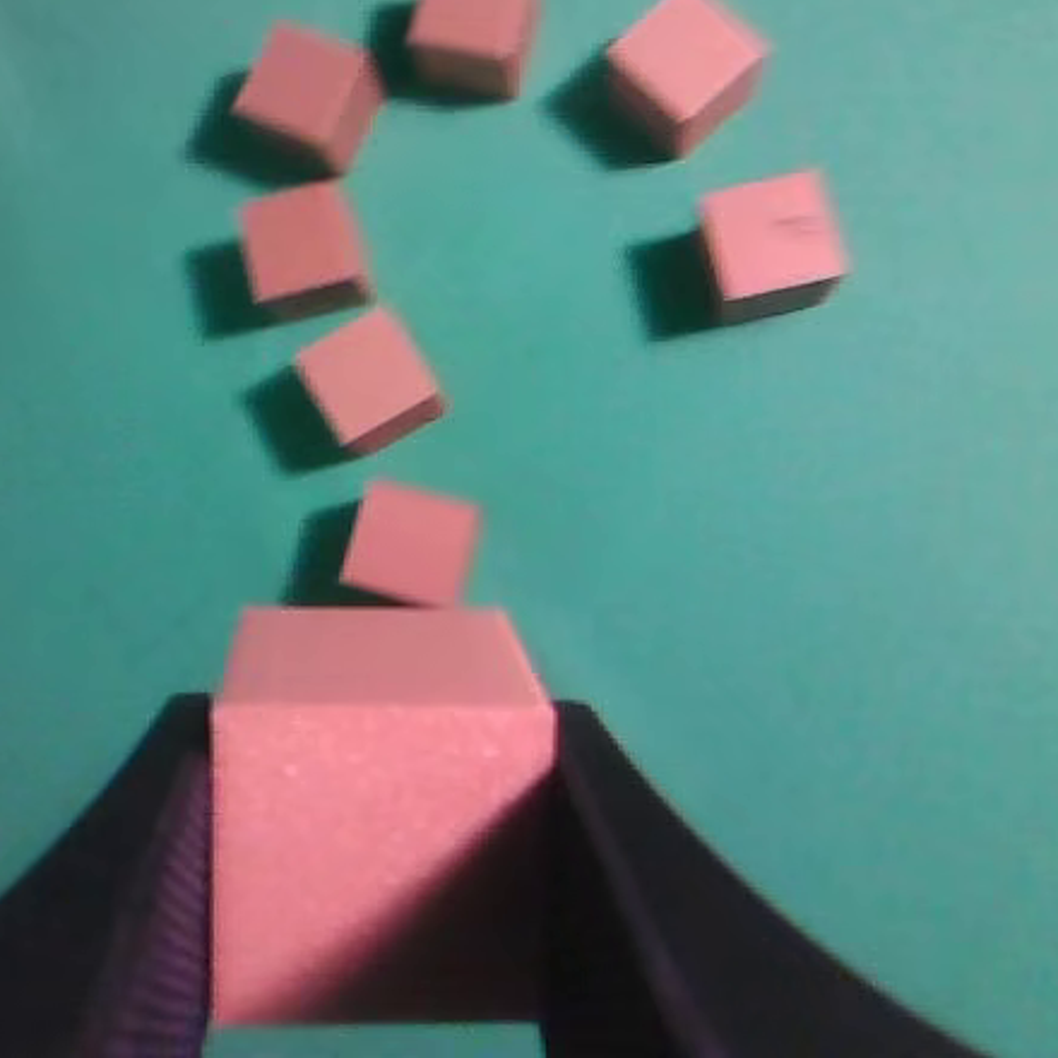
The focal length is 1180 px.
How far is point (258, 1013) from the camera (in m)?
0.107
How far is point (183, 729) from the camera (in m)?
0.107
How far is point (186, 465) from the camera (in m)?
0.356
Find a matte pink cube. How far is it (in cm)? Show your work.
Location: (381, 734)
Endpoints: (215, 816), (542, 816)
Size in the image = 542 − 215 = 327 px
Real size ≈ 2.9 cm
Depth = focal length × real size / size in the image = 1180 × 2.9 / 327 = 10.5 cm
